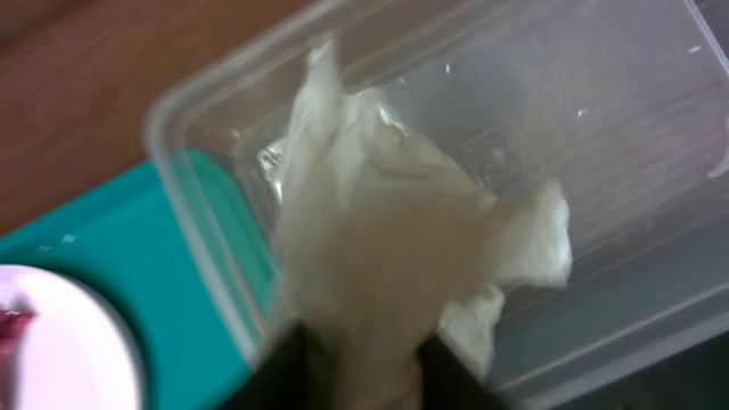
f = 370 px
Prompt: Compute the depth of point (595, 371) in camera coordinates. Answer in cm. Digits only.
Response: 23.8

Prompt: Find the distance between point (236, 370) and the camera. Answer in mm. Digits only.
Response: 261

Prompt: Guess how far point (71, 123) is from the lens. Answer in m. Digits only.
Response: 0.274

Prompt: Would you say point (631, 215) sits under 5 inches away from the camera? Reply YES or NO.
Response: NO

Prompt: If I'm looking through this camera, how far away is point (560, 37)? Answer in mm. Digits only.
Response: 236

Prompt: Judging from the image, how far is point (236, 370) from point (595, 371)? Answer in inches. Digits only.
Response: 9.5

